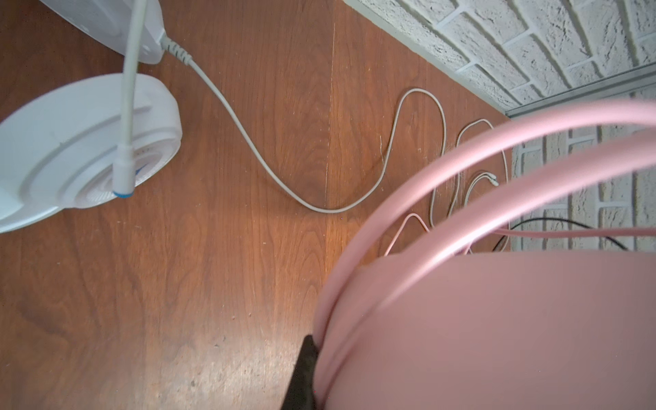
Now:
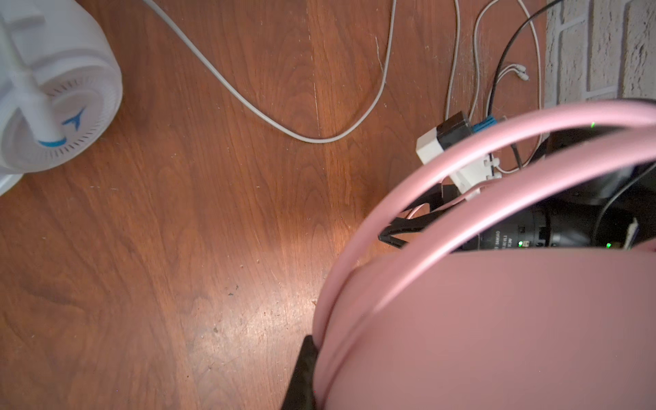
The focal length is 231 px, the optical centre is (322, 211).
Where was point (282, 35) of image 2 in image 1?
[307, 124]
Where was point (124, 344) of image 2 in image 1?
[97, 387]
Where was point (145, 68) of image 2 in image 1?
[194, 132]
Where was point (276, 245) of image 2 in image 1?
[269, 301]
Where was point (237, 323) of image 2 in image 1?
[216, 379]
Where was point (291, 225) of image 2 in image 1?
[287, 283]
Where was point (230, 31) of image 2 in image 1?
[268, 115]
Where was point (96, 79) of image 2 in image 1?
[165, 146]
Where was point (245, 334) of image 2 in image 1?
[221, 392]
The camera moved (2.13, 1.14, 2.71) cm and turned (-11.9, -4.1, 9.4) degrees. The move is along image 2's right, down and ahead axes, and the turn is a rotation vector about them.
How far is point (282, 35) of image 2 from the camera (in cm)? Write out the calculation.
In image 1: (307, 124)
Lens distortion: small, but non-square pixels can throw off triangulation
Depth ≈ 23.3 cm
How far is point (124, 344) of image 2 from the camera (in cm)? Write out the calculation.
In image 1: (97, 387)
Lens distortion: small, but non-square pixels can throw off triangulation
Depth ≈ 19.3 cm
